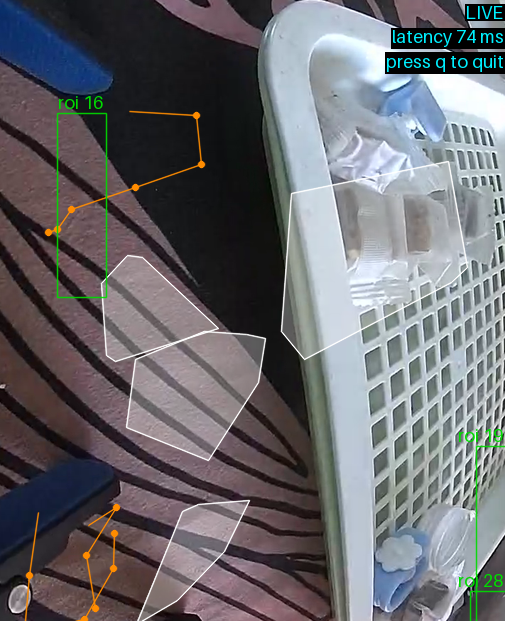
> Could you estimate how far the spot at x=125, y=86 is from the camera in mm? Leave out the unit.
110
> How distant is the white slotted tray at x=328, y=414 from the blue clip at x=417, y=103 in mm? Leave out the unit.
120
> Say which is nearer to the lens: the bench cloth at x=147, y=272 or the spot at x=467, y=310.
bench cloth at x=147, y=272
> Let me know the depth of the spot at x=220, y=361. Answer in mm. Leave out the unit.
137
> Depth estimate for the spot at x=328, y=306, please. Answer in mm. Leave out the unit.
112
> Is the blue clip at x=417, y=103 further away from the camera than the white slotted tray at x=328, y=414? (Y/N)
Y.
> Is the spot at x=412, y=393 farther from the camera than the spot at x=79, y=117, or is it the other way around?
spot at x=412, y=393
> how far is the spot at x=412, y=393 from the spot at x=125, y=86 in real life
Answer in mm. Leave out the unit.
170
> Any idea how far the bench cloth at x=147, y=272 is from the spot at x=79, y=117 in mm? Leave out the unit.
48
